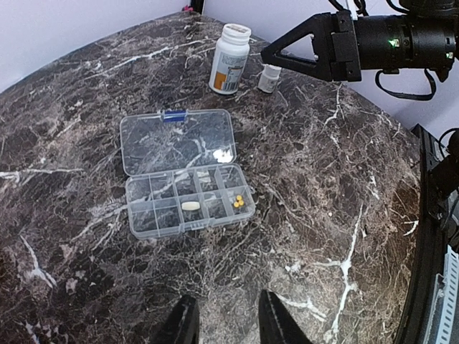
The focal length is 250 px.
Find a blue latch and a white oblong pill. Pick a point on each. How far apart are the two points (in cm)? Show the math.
Blue latch: at (177, 115), depth ≈ 27.2 cm
White oblong pill: at (187, 206), depth ≈ 25.6 cm
Gap across the image ≈ 10.2 cm
Depth gap = 27.2 - 25.6 = 1.6 cm
Total distance = √(gap across the image² + depth gap²) = √(10.2² + 1.6²) = 10.3 cm
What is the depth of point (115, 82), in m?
0.353
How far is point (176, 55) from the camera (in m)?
0.428
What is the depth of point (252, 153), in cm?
31.9
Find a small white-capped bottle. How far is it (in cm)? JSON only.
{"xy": [233, 48], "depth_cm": 31.3}
